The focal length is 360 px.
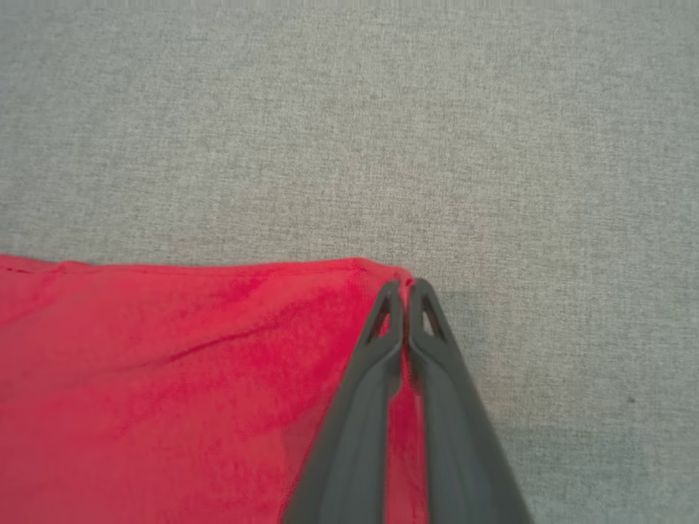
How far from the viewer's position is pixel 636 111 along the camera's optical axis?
0.151 meters

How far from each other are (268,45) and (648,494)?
259 mm

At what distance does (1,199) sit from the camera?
0.174 m

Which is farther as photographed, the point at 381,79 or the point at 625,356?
the point at 381,79

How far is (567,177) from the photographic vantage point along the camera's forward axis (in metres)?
0.149

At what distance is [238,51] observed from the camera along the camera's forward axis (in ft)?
0.575

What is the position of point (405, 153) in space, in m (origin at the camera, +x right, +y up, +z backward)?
(0.025, 0.048, -0.158)

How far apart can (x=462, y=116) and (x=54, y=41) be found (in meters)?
0.206

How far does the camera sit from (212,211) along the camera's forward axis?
0.162m

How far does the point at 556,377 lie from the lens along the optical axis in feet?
0.453

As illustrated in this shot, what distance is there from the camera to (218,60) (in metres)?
0.175

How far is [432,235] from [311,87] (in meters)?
0.089

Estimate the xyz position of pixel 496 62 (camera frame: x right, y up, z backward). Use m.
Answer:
(0.069, 0.095, -0.162)

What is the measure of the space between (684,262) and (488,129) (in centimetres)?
10.4

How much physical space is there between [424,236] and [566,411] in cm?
9.2

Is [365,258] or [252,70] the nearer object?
[365,258]

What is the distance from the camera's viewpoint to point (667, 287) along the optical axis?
0.138 meters

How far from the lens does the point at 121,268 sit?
159mm

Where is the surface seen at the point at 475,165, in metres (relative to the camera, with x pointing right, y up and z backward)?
(0.056, 0.043, -0.154)
